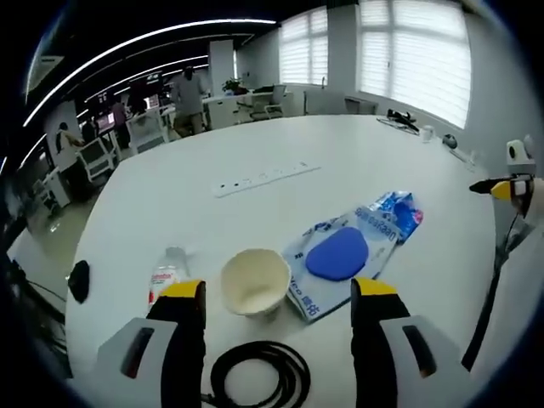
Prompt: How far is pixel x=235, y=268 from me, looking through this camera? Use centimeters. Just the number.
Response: 17.4

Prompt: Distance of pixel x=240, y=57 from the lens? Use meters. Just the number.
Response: 4.498

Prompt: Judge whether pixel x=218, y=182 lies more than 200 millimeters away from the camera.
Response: Yep.

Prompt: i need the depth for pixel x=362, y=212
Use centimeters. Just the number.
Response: 30.3

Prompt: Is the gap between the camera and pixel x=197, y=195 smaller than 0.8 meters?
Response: Yep.

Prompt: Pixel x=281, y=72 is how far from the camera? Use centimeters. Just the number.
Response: 367.4

